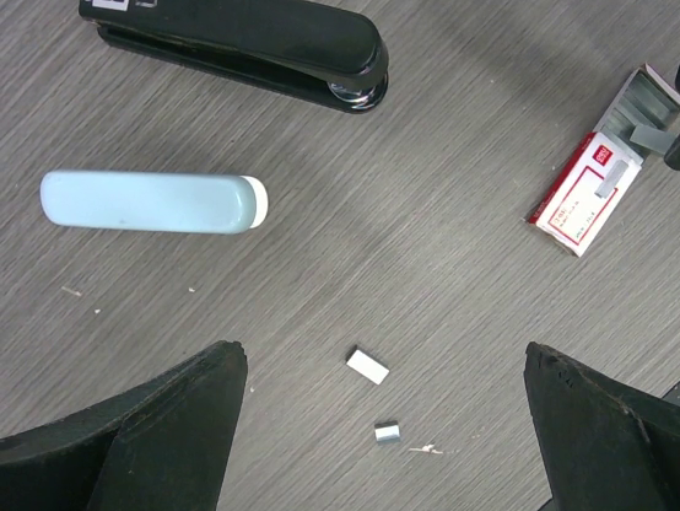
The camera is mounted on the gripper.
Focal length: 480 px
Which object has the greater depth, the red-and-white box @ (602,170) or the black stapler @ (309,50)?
red-and-white box
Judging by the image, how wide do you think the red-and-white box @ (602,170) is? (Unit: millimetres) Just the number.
40
